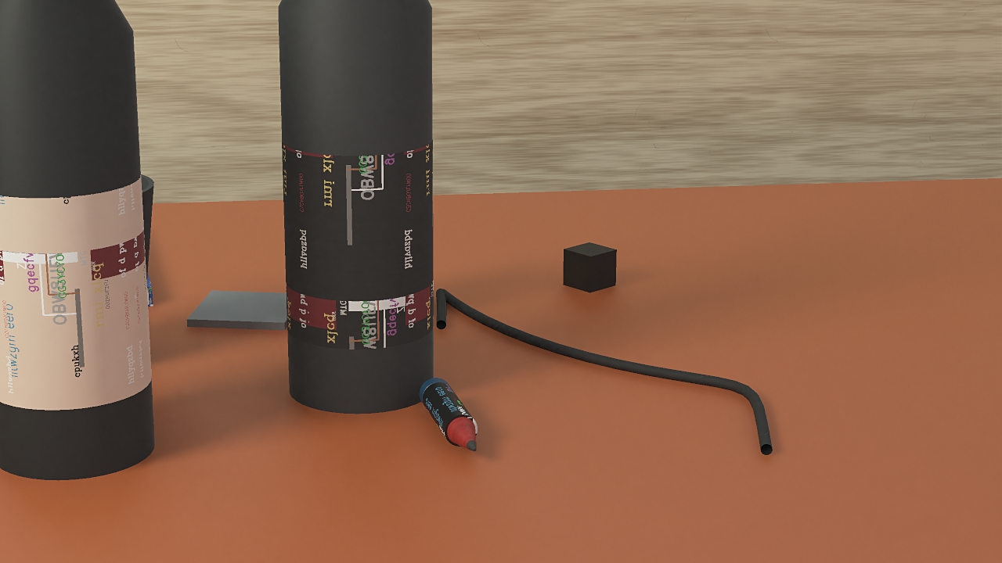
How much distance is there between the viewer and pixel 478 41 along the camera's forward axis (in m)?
1.698

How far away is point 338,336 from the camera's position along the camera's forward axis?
1.047 m

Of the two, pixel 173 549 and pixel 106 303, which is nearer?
pixel 173 549

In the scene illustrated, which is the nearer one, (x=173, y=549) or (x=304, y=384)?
(x=173, y=549)

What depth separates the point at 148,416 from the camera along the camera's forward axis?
3.253 feet

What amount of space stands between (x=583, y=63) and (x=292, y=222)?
72.2 centimetres

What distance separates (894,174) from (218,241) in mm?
725

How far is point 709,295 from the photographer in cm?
129.2

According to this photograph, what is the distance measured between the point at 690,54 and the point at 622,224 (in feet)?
1.033

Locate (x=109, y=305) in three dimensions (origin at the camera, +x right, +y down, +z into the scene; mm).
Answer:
(-205, 13, 948)

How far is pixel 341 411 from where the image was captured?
106.0 cm

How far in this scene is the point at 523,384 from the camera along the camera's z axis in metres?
1.110

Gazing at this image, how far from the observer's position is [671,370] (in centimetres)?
111.7

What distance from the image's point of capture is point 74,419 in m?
0.954

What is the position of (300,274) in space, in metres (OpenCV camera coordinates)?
(-0.117, -0.004, 1.050)

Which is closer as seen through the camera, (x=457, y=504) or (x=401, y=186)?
(x=457, y=504)

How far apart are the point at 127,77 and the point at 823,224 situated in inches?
28.23
